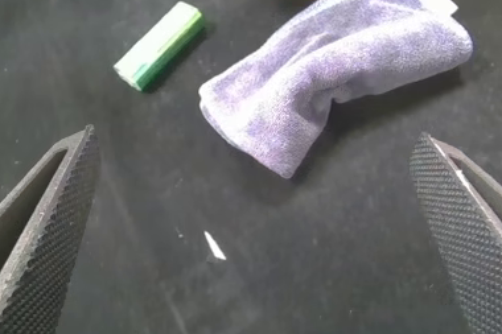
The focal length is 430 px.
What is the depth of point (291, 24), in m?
0.295
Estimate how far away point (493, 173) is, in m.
0.251
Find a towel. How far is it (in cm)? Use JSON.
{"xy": [340, 64], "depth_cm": 26.0}
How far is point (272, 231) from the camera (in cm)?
27.1
